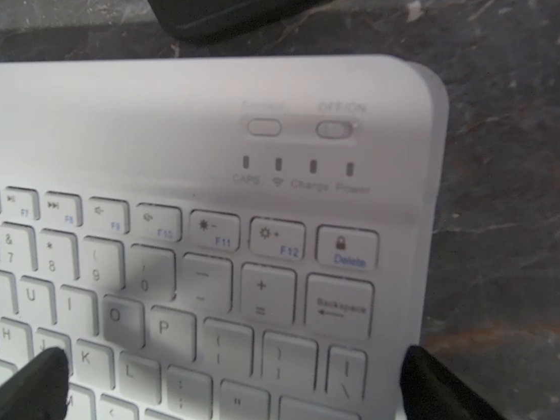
**Along the gripper's pointing direction, how far is the fingertip plane from the keypad @ (186,302)?**
roughly 12 millimeters

**My fingers vs the keypad @ (186,302): how far apart, left to right?**
left 15 millimeters

